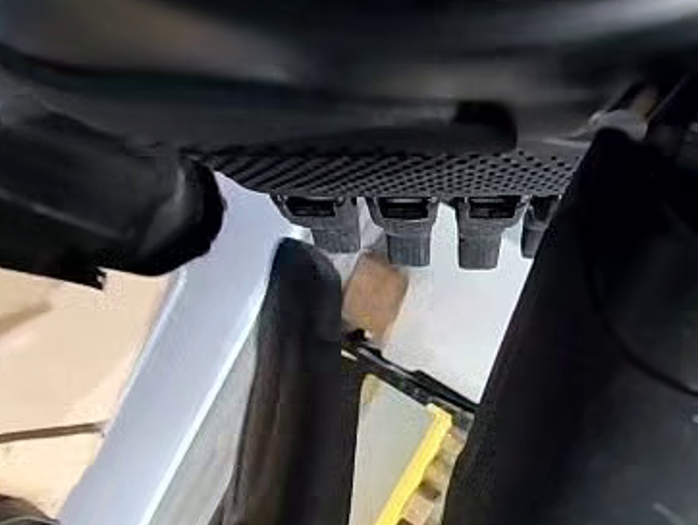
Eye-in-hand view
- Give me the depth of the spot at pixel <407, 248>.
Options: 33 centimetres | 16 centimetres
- 16 centimetres
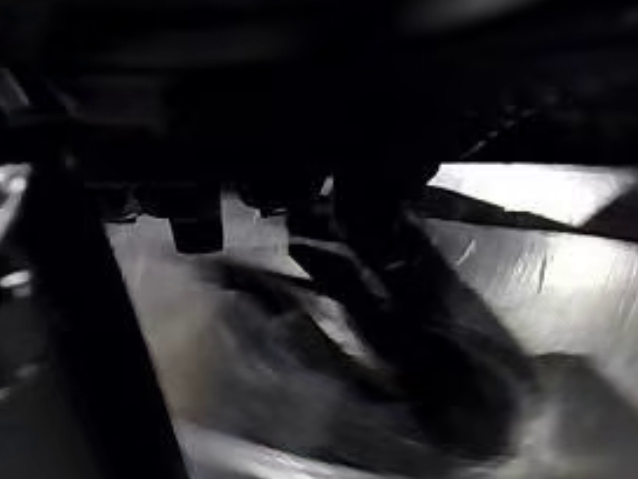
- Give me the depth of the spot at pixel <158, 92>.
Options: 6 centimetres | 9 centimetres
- 6 centimetres
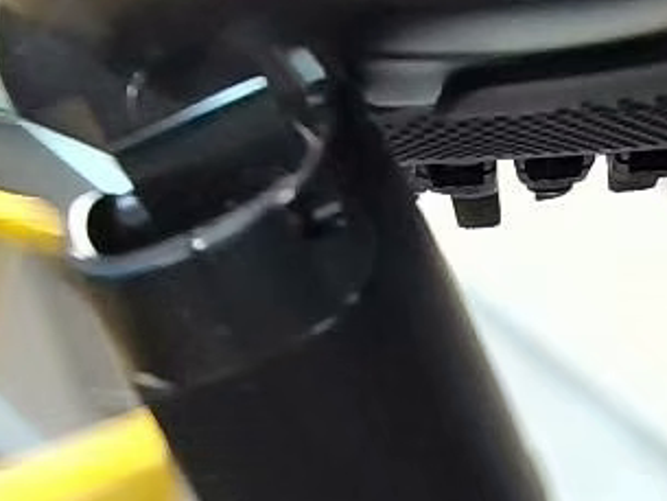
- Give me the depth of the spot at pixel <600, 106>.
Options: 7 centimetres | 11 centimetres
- 7 centimetres
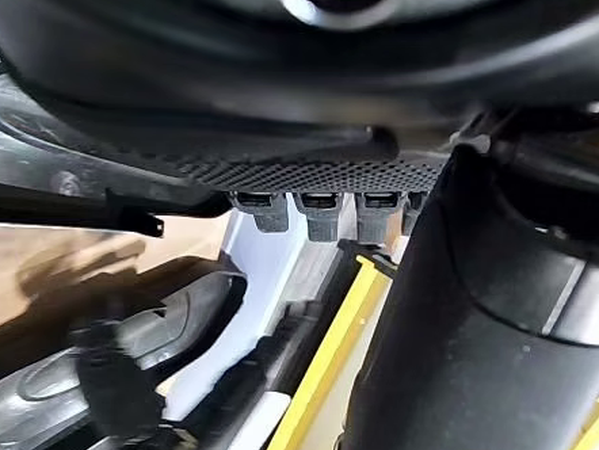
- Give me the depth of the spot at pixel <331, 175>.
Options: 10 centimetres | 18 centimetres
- 10 centimetres
